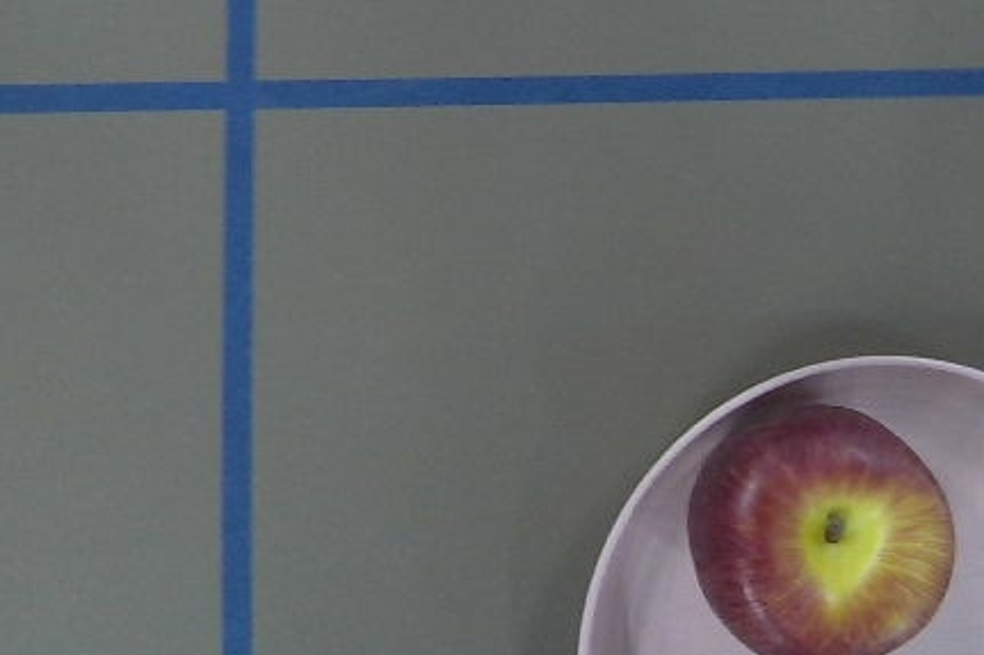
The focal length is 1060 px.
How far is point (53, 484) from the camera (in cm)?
36.4
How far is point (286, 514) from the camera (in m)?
0.367
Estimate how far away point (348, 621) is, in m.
0.366
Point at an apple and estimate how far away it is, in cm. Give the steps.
Position in the image: (823, 546)
Edges: (738, 636), (898, 439)
Size in pixels = √((898 − 738)² + (636 − 439)²) = 254 px
True size ≈ 7.4 cm
Depth = focal length × true size / size in pixels = 1060 × 7.4 / 254 = 30.9 cm
